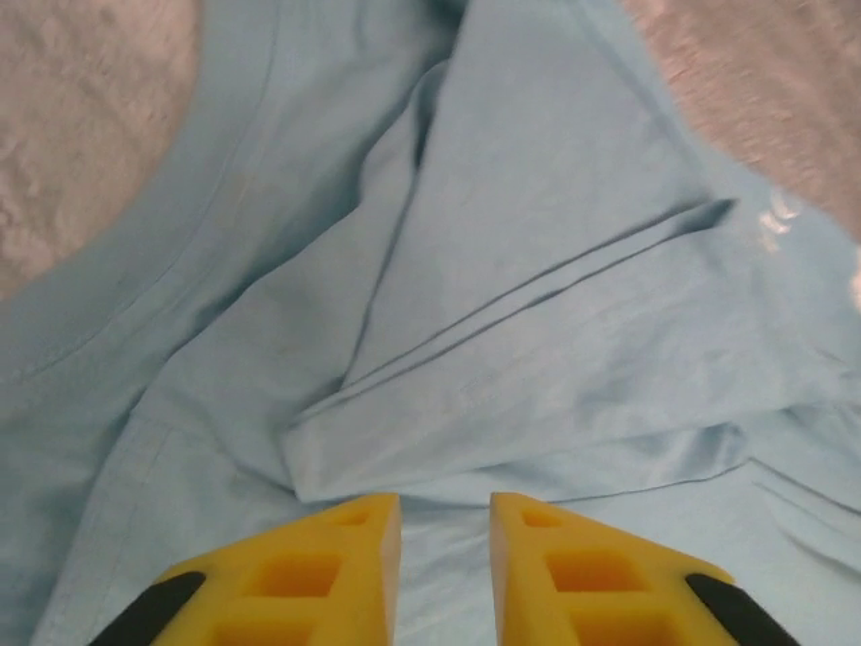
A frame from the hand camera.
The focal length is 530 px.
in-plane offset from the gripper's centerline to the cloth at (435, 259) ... left: 0.3 centimeters and up: 1.5 centimeters
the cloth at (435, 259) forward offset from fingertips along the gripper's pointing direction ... 10.0 centimeters
